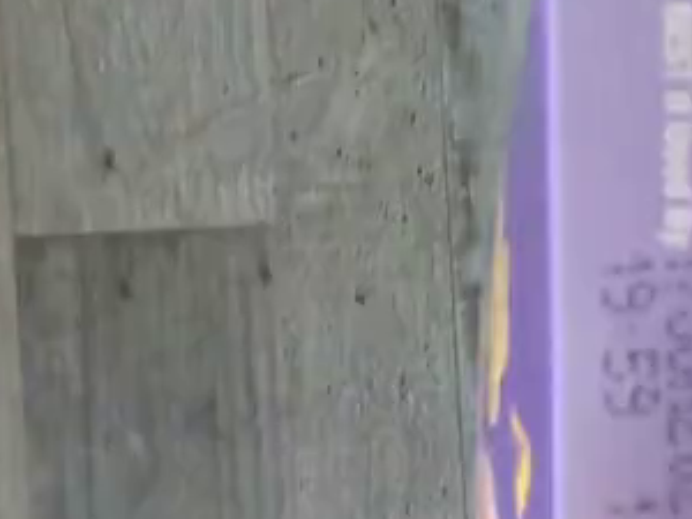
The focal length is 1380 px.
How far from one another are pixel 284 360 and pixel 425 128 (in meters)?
0.09

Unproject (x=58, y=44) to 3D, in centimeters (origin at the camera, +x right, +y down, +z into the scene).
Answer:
(-9.3, -6.9, 46.0)

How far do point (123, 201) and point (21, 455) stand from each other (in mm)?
89

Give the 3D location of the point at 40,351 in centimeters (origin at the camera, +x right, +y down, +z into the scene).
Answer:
(-9.9, 3.0, 45.7)

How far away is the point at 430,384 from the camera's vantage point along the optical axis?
0.46 m

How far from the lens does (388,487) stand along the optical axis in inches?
17.88

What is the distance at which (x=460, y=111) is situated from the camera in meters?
0.46

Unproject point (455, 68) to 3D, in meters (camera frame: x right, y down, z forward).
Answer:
(0.036, -0.063, 0.459)

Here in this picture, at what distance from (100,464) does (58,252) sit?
0.07 metres

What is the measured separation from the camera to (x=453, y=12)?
459 mm

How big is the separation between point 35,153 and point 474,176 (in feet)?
0.47

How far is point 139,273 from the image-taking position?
0.46 meters

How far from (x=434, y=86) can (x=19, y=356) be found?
6.36 inches

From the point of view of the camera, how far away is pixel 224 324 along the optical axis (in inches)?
17.96

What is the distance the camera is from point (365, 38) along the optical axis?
1.505 feet

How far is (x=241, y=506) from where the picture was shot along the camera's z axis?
45.4 cm

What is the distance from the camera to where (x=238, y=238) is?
457 mm

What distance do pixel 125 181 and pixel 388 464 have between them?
126mm
